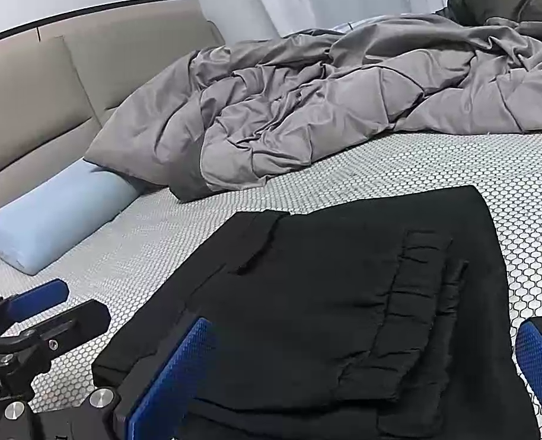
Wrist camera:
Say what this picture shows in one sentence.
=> A partly folded black garment lies on a bed, with gripper fingers with blue pads at the edges of the view.
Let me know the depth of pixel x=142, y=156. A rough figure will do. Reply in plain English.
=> It's about 42 inches away.
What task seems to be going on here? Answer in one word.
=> Folding
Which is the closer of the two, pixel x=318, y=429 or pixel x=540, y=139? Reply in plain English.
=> Pixel x=318, y=429, by the look of it.
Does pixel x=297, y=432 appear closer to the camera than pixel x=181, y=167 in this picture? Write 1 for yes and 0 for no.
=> 1
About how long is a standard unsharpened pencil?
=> A standard unsharpened pencil is about 19 centimetres long.
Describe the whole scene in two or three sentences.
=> A black piece of clothing is laid out on a pale mattress with a honeycomb pattern, with part of it folded over. Behind it are a rumpled grey duvet, a light blue pillow and a padded beige-grey headboard. Black gripper parts with blue pads reach in from the lower left and the right edge.
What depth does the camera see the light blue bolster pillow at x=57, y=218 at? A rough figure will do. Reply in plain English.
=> It's about 36 inches away.
